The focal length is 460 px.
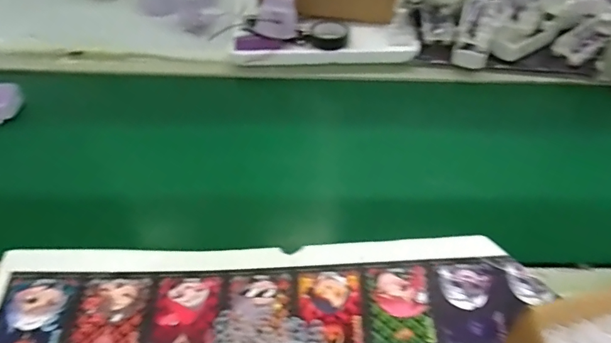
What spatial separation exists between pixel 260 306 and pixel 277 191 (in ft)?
1.040

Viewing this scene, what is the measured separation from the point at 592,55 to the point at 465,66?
192 millimetres

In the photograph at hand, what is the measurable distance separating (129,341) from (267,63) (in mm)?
402

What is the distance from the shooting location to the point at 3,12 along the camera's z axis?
3.135ft

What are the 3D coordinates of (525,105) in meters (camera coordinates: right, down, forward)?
(0.358, -0.107, 0.716)

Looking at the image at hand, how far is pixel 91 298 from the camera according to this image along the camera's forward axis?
44.0 centimetres

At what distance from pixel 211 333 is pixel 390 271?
177mm

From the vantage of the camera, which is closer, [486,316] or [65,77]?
[486,316]

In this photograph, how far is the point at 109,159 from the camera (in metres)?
0.690

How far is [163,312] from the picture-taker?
1.416 feet

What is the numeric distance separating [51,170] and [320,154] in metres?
0.383

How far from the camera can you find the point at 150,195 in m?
0.713

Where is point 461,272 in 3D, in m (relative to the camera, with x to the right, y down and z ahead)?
(0.154, 0.100, 0.439)

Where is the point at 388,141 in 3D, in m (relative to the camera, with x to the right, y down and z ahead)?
(0.136, -0.049, 0.732)

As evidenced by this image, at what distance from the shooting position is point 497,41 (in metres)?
0.640

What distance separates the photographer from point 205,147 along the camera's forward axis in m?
0.714

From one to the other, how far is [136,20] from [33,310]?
0.458 metres

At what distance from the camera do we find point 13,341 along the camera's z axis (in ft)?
1.373

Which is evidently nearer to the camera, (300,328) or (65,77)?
(300,328)

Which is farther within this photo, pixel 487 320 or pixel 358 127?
pixel 358 127

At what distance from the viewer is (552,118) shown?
27.47 inches
